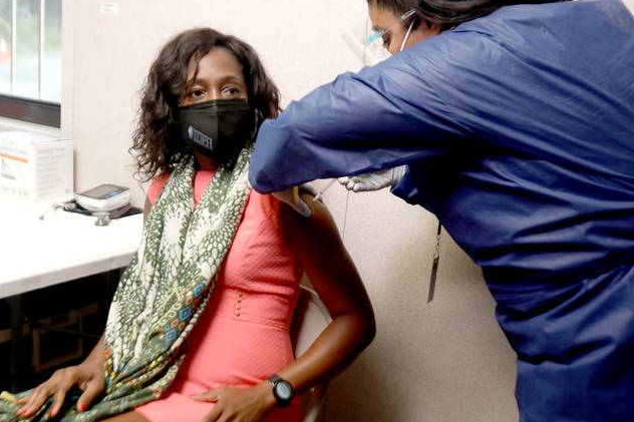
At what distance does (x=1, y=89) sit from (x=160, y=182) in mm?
1618

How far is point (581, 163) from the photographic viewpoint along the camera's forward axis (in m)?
0.75

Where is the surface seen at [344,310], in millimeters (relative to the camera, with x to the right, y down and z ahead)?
(55, 197, 1151)

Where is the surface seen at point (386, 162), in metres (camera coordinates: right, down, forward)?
(0.09, -0.07, 0.80)

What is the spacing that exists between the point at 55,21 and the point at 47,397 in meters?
1.76

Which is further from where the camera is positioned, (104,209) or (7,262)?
(104,209)

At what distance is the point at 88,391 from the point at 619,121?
98 cm

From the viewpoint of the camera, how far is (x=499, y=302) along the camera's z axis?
0.88 meters

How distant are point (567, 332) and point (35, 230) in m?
1.30

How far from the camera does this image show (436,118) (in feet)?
2.48

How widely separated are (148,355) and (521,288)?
0.67 meters

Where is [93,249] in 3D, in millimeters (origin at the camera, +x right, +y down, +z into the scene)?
(-547, 94, 1415)

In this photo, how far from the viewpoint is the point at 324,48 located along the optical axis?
1.46 m

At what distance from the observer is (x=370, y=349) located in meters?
1.52

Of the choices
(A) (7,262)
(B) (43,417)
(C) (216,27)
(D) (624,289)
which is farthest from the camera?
(C) (216,27)

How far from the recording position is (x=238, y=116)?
119 centimetres

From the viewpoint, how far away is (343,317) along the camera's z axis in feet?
3.78

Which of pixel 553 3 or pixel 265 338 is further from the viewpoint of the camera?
pixel 265 338

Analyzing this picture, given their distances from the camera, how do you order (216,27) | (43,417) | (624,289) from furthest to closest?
(216,27) > (43,417) > (624,289)

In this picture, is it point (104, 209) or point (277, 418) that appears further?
point (104, 209)

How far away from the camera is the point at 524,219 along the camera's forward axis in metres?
0.79

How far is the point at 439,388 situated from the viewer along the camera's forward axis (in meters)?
1.43

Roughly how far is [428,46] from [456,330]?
31.9 inches
